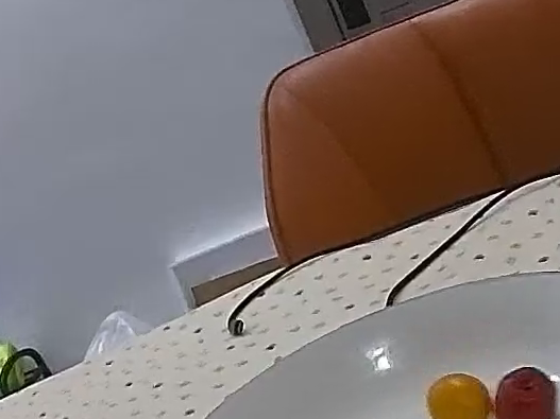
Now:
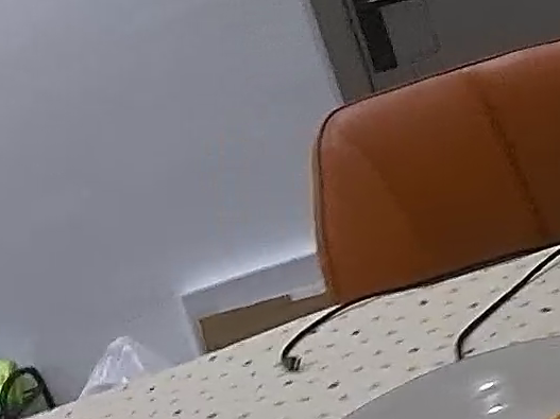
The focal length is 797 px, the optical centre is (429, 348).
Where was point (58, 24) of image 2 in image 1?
[30, 8]
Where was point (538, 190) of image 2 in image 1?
[494, 135]
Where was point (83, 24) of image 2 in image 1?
[54, 6]
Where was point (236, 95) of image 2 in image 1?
[211, 63]
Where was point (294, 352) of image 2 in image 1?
[241, 316]
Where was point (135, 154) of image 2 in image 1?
[116, 129]
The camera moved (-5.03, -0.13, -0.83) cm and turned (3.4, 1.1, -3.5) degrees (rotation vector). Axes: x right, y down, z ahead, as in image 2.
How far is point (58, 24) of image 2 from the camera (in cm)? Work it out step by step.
Match in image 1: (30, 8)
Lens distortion: too large to triangulate
Estimated depth ~ 165.8 cm
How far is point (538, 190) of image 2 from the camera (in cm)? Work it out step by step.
Match in image 1: (494, 135)
Lens distortion: too large to triangulate
Estimated depth ~ 80.3 cm
